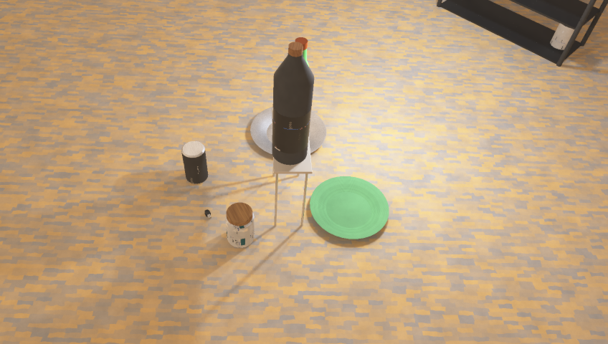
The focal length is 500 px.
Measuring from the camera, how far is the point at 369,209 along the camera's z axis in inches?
57.71

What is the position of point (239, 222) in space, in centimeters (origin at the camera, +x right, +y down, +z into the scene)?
(-16.5, 12.8, 127.2)

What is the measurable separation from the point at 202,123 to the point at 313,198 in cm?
48.5

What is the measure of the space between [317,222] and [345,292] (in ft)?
0.711

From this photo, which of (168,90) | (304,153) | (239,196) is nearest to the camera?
(304,153)

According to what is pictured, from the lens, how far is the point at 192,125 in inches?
65.46

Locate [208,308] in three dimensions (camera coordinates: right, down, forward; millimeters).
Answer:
(-235, 336, 1233)

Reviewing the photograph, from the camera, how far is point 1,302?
120.9 centimetres

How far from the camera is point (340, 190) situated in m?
1.505

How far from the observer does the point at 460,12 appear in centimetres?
224.4

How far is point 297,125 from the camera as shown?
1.128 meters

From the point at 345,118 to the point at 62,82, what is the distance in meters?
1.002

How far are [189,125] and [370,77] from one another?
0.703m

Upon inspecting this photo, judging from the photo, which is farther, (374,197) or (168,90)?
(168,90)

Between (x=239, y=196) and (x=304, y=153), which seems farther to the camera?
(x=239, y=196)

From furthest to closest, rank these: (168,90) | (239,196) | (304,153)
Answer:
1. (168,90)
2. (239,196)
3. (304,153)

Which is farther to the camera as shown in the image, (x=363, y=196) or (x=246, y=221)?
(x=363, y=196)

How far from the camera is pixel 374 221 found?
142.9 centimetres

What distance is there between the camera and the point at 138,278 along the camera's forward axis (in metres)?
1.275

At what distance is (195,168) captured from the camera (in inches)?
56.70

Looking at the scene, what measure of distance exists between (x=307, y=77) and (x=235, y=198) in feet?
1.766

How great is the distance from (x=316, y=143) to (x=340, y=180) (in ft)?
0.557

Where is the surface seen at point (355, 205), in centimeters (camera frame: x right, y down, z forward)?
(15.3, 9.8, 147.3)
